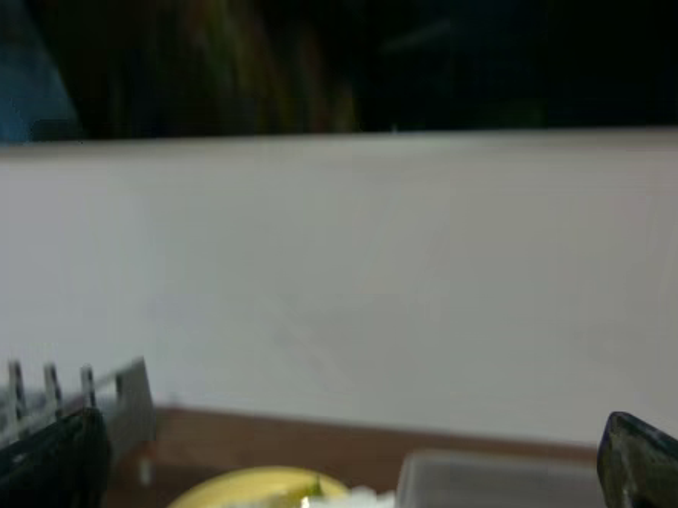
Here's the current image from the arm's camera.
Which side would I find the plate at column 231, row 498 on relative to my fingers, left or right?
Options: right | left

left

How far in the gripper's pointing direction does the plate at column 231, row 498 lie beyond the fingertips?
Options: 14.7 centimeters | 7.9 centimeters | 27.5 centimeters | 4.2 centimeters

27.5 centimeters

